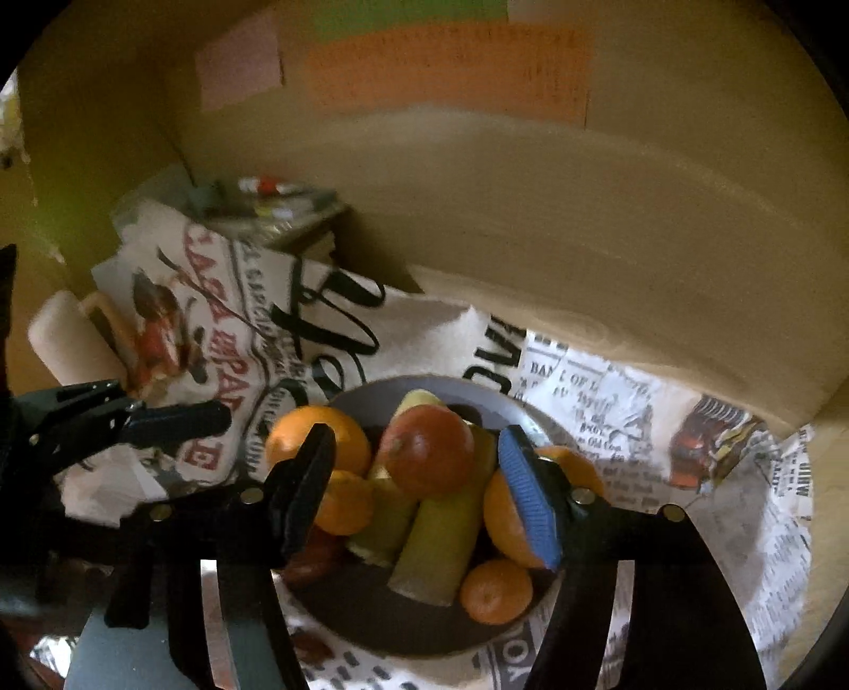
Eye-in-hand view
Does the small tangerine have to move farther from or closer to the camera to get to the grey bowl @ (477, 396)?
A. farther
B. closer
A. farther
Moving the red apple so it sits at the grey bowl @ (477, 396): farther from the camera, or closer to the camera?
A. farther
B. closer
A. farther
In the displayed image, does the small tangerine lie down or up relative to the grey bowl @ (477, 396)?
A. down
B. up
A. down
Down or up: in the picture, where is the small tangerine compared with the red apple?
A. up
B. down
B. down
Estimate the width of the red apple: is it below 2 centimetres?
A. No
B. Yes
A. No
